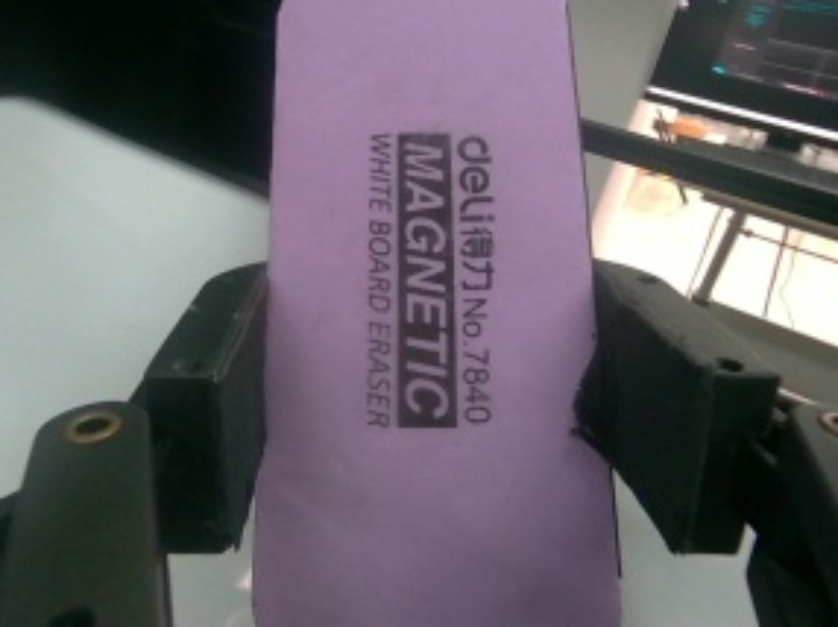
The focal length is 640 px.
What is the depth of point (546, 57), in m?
0.094
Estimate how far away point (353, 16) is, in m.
0.098
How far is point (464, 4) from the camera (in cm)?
9.6
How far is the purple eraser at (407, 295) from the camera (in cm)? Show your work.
True size ~ 4.5 cm
Endpoints: (271, 295), (590, 295)
Size in pixels = 590 - 271 = 319 px
Distance = focal length * true size / size in pixels = 640 * 4.5 / 319 = 9.0 cm
